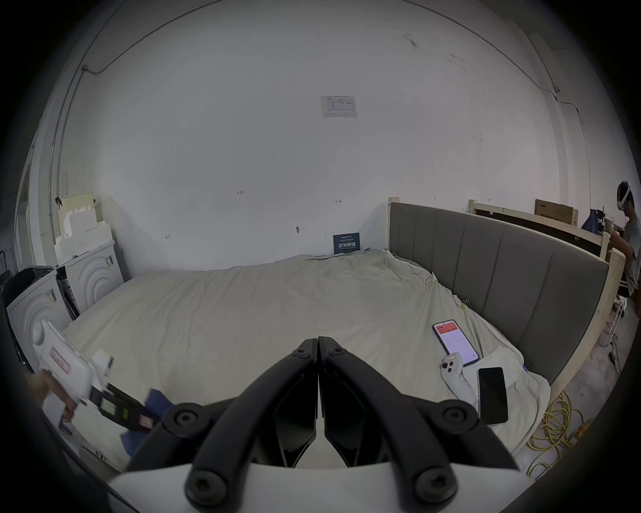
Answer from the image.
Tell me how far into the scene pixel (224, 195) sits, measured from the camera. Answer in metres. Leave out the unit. 1.067
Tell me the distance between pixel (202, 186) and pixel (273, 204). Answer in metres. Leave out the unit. 0.506
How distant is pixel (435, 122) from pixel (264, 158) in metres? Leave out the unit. 1.270
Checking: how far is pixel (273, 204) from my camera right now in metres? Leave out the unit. 1.122
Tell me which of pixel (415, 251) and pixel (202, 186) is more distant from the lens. pixel (202, 186)
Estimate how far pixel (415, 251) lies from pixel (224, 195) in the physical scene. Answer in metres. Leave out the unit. 1.145
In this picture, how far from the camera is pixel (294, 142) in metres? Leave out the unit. 1.015
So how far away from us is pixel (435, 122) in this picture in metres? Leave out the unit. 1.013
